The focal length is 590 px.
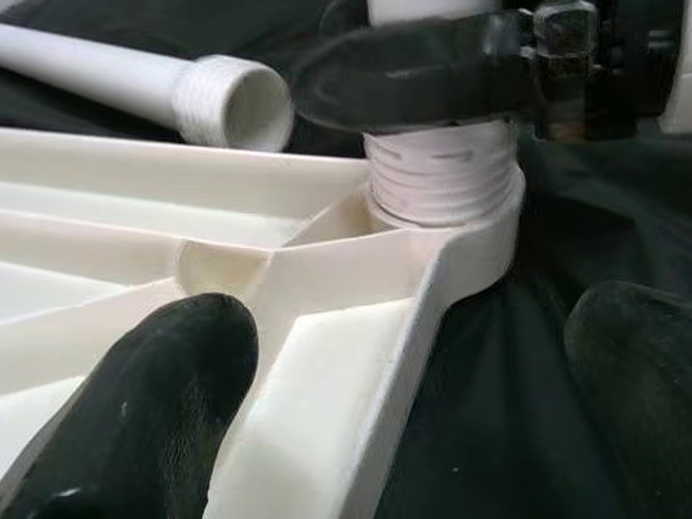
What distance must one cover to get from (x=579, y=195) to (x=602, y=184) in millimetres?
12

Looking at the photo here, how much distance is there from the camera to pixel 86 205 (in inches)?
10.47

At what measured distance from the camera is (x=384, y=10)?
14.5 centimetres

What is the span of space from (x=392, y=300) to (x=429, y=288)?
1.9cm

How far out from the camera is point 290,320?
0.618ft

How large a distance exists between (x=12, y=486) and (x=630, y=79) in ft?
0.456

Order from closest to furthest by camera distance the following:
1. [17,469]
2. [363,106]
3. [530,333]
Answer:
[17,469] < [363,106] < [530,333]

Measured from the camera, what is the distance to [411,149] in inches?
6.47

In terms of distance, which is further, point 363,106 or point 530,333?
point 530,333

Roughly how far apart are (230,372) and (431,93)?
0.273ft

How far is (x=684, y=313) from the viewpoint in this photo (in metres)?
0.075

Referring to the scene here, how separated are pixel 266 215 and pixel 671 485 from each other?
0.186 meters

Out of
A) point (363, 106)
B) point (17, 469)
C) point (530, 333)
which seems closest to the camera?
point (17, 469)

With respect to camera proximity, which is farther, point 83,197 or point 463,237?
point 83,197

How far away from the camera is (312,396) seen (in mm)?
167

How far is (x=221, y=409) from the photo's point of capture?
8.6 cm

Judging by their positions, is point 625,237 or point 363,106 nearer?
point 363,106

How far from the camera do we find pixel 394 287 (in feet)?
0.620

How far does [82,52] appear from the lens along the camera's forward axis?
0.296 m

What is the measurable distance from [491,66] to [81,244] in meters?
0.155

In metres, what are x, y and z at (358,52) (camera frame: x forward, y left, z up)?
(0.142, -0.003, 0.050)

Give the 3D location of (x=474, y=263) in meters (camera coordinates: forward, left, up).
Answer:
(0.190, -0.042, -0.001)

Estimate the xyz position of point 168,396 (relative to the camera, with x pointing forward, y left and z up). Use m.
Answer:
(0.069, 0.021, -0.016)
